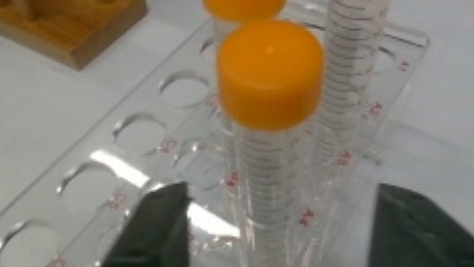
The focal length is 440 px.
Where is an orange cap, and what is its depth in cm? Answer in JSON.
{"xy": [269, 56], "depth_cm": 8.2}
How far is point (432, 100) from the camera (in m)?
0.239
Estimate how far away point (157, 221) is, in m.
0.084
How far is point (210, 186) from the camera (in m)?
0.131
